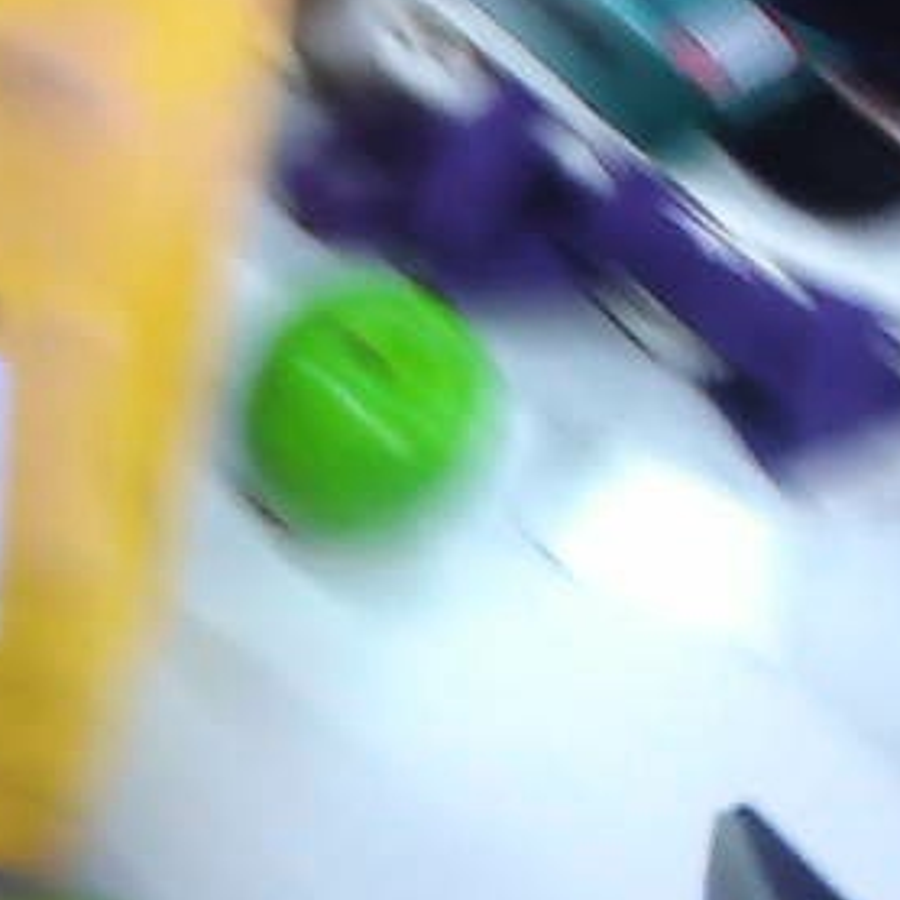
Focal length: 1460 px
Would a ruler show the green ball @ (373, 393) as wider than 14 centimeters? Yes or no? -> no
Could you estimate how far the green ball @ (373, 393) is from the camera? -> 16.8 inches
